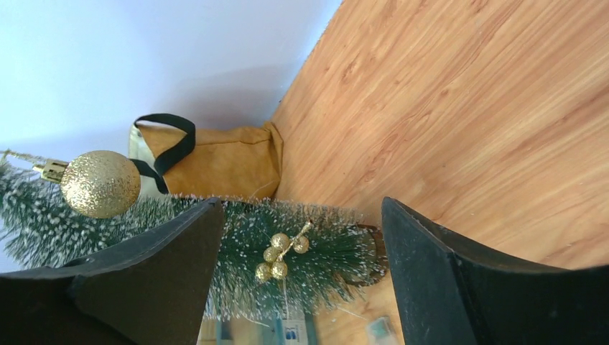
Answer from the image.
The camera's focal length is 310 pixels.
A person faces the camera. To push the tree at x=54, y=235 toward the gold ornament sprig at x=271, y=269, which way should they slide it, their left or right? left
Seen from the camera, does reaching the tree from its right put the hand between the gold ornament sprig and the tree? yes
